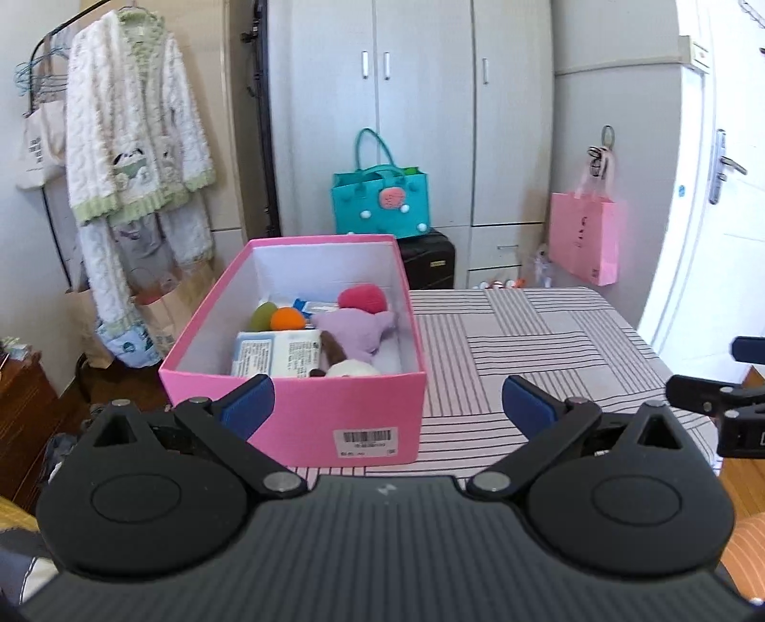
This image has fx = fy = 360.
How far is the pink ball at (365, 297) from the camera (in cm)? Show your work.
Actual size ≈ 6.1 cm
Edge pixels: (341, 292), (387, 302)
Size in pixels = sqrt((387 - 341)^2 + (302 - 292)^2) = 47 px
Distance from the camera = focal length * actual size / size in pixels = 360 * 6.1 / 47 = 46.7 cm
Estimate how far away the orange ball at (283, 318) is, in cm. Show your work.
Actual size ≈ 4.2 cm
Edge pixels: (271, 318), (305, 318)
Size in pixels = 305 - 271 = 34 px
Distance from the camera = focal length * actual size / size in pixels = 360 * 4.2 / 34 = 44.5 cm
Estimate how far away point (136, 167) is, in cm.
74.8
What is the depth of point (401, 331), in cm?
38.5
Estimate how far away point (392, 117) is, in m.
1.09
